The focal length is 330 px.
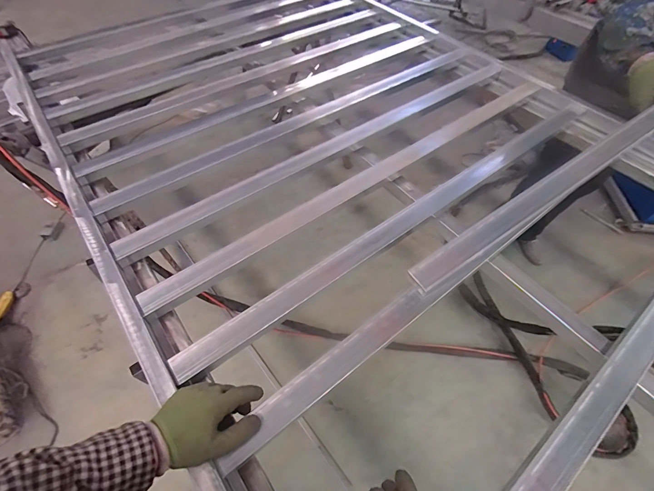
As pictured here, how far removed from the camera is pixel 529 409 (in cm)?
128.9

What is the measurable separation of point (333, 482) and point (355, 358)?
854 millimetres

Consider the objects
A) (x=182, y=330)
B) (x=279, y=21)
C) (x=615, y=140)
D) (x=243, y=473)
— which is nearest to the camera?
(x=243, y=473)

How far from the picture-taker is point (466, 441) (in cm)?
119.0

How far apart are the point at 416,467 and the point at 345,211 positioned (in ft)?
3.889

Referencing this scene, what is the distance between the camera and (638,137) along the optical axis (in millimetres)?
722

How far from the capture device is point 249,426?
48.2 cm

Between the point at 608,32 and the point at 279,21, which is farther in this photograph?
the point at 279,21

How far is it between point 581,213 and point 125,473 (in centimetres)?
224.8

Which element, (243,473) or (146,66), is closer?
(243,473)

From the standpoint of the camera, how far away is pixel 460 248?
2.059ft

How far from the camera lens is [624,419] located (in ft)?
4.062

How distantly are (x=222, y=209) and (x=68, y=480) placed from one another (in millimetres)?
517

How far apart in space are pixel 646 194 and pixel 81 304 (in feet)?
9.064

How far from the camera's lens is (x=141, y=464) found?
39.0cm

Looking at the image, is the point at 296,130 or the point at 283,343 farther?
the point at 283,343

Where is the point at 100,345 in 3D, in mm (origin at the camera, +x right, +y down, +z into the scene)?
(-941, 416, 1389)

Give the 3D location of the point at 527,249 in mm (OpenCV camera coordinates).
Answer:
(984, 21, 1638)

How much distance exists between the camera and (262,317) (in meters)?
0.600

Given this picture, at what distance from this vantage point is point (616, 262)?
1.631 m

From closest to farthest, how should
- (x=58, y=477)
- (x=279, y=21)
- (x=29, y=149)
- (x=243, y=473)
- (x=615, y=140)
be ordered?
(x=58, y=477)
(x=243, y=473)
(x=615, y=140)
(x=29, y=149)
(x=279, y=21)

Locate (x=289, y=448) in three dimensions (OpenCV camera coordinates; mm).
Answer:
(-133, 718, 1185)

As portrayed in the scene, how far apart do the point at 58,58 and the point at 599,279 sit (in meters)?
2.441
